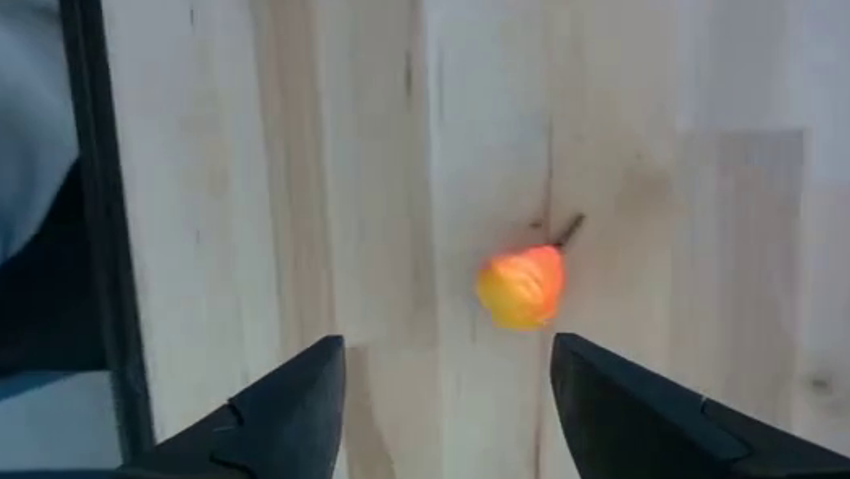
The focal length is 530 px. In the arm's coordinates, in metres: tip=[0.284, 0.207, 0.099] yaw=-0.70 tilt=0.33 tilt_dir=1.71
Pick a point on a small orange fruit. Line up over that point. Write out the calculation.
Small orange fruit: pixel (521, 288)
Spot straight below the gripper: (492, 298)
Error right in the picture ≈ 0.010 m
Error up in the picture ≈ 0.004 m
Picture right, in the arm's axes = (cos(yaw), sin(yaw)) = (cos(-0.70), sin(-0.70)) = (0.765, -0.644)
Picture up, in the arm's axes = (-sin(yaw), cos(yaw)) = (0.644, 0.765)
Move = error right × picture right + error up × picture up = 0.010 × (0.765, -0.644) + 0.004 × (0.644, 0.765) = (0.010, -0.003) m
New position = tip + move = (0.284, 0.207) + (0.010, -0.003) = (0.294, 0.204) m
Length of the move = √(0.010² + (-0.003)²) = 0.010 m
Lined up before moving (within 0.02 m)? 0.010 < 0.02, so yes
